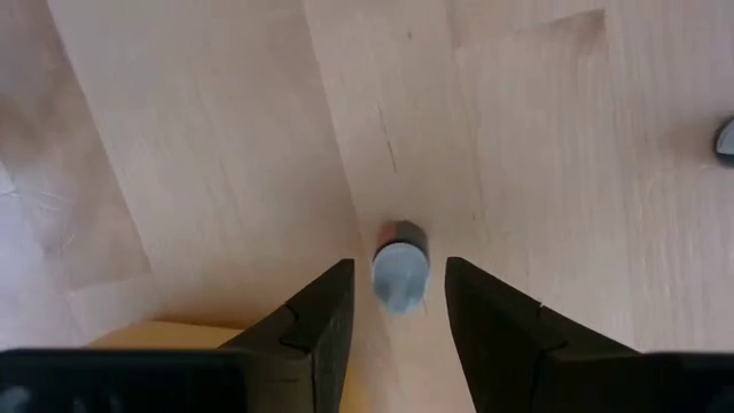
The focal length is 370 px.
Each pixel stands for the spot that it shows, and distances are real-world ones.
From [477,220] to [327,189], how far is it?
0.057 m

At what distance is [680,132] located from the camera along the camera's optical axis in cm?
12.2

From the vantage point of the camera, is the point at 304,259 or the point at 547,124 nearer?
the point at 547,124

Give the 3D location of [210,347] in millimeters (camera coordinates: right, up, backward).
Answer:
(-57, -48, -131)

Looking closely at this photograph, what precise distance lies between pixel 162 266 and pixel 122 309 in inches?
1.23

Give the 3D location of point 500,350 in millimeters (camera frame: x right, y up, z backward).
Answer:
(25, -27, -72)

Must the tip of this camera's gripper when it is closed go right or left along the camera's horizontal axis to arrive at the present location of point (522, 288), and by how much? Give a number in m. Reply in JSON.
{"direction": "right", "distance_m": 0.047}

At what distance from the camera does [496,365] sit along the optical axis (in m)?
0.074

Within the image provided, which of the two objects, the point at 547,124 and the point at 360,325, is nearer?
the point at 547,124

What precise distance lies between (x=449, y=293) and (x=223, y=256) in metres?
0.095

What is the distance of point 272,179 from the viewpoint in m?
0.142

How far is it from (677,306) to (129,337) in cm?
20.4

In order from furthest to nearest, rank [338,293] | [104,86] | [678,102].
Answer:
[104,86], [678,102], [338,293]

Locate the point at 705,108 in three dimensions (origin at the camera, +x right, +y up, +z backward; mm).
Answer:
(109, 33, -119)

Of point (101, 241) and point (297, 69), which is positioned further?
point (101, 241)

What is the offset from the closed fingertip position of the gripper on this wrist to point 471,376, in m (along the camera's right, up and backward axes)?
(0.014, -0.020, 0.023)

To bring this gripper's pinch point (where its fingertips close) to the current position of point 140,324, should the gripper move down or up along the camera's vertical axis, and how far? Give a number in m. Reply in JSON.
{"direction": "down", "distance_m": 0.030}

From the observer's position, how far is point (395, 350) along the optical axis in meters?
0.151

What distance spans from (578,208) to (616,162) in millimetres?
19

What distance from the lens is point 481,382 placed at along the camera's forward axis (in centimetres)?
8.1

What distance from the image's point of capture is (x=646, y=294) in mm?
134

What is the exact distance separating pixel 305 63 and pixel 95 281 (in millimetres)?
133

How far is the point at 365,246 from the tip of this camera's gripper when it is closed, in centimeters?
3.6

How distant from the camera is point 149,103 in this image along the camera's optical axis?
0.463 feet

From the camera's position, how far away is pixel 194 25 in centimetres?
13.3

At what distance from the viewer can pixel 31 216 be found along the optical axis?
0.159 metres

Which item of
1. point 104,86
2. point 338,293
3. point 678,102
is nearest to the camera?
point 338,293
